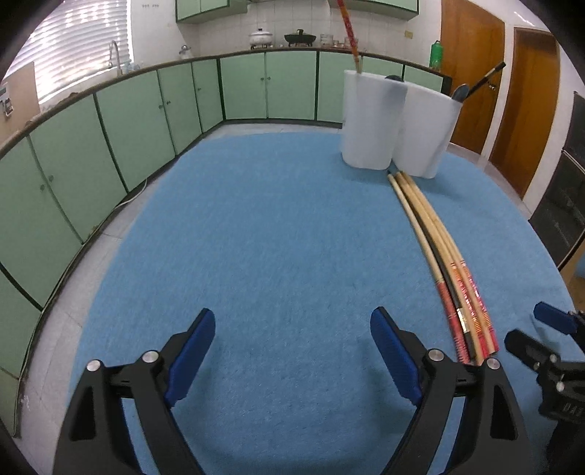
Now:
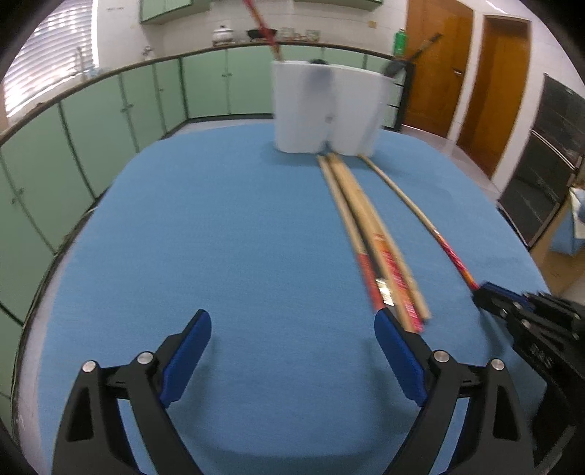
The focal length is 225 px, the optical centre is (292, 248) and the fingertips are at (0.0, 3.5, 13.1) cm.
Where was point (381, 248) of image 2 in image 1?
[457, 277]
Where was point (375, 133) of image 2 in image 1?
[440, 155]
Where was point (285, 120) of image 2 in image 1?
[356, 134]
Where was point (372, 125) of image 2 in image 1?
[438, 147]
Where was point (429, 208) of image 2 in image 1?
[487, 236]
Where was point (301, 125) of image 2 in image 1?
[373, 140]
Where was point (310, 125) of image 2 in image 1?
[381, 142]
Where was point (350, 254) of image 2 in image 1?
[428, 281]
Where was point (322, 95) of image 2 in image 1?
[395, 112]
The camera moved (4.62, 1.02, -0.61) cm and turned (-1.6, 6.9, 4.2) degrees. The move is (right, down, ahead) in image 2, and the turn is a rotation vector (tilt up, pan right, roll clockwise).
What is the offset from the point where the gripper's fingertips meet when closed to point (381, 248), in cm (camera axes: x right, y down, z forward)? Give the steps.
Same point in image 1: (457, 277)
Lens distortion: too large to triangulate
Depth ≈ 17.0 cm
Right of the camera ≈ 7.1 cm
Down from the camera ≈ 0.0 cm
From the fingertips = (right, down, depth) - fingertips = (7.1, 0.0, 17.0) - (0.0, 3.5, 13.1) = (7.1, -3.5, 3.9) cm
Is that point where the fingertips would close? no
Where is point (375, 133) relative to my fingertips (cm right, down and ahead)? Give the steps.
Same point in image 1: (440, 155)
Lens distortion: too large to triangulate
Depth ≈ 25.7 cm
Right of the camera ≈ 11.0 cm
Down from the camera ≈ -15.4 cm
From the fingertips = (right, down, depth) - fingertips = (11.0, -15.4, 25.7) - (0.0, 3.5, 13.1) = (11.0, -18.9, 12.6) cm
Is that point where the fingertips would close? no
